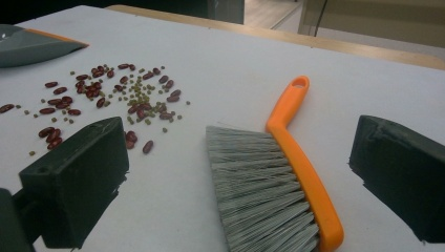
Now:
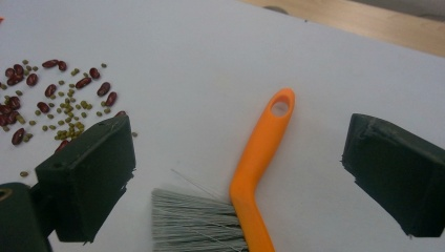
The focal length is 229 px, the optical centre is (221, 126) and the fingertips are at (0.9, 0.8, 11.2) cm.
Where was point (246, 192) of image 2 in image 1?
[280, 125]
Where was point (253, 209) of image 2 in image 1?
[287, 134]
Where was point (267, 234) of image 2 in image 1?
[300, 150]
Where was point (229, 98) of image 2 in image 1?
[258, 84]
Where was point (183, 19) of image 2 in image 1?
[220, 45]
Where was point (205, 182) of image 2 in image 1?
[245, 127]
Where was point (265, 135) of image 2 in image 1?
[290, 97]
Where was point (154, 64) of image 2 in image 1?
[201, 67]
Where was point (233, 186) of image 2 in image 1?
[269, 123]
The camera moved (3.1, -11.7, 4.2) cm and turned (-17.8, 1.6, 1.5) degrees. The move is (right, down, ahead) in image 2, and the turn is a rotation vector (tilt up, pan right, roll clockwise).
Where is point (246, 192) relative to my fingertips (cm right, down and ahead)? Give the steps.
Same point in image 1: (280, 125)
Lens distortion: small
Without the rotation = (280, 125) rotated by (17.8, -1.6, -1.5) degrees = (275, 50)
Parallax in y = 50 - 192 = -142 px
Pixels from centre = 50 - 126 = -76 px
Depth = (focal length · move down - pixels from centre · move ahead) / parallax = (229 · (-11.7) - (-76) · 4.2) / (-142) = (-2679.3 - (-319.2)) / (-142) = -2360.1 / (-142) = 16.6 cm
Right of the camera = (x - centre x) · depth / focal length = (246 - 221) · 16.6 / 229 = 1.8 cm
Down from the camera = (y - centre y) · depth / focal length = (192 - 126) · 16.6 / 229 = 4.8 cm
From the fingertips = (right, down, depth) - fingertips = (1.8, 4.8, 16.6) - (0.9, 0.8, 11.2) = (0.9, 4.0, 5.4) cm
Between the fingers? no
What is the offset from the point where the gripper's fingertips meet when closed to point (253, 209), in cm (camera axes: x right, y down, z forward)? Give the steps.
Same point in image 1: (287, 134)
Lens distortion: small
Without the rotation = (287, 134) rotated by (17.8, -1.6, -1.5) degrees = (282, 60)
Parallax in y = 60 - 209 = -149 px
Pixels from centre = 60 - 126 = -66 px
Depth = (focal length · move down - pixels from centre · move ahead) / parallax = (229 · (-11.7) - (-66) · 4.2) / (-149) = (-2679.3 - (-277.2)) / (-149) = -2402.1 / (-149) = 16.1 cm
Right of the camera = (x - centre x) · depth / focal length = (253 - 221) · 16.1 / 229 = 2.2 cm
Down from the camera = (y - centre y) · depth / focal length = (209 - 126) · 16.1 / 229 = 5.8 cm
From the fingertips = (right, down, depth) - fingertips = (2.2, 5.8, 16.1) - (0.9, 0.8, 11.2) = (1.3, 5.0, 4.9) cm
Between the fingers? no
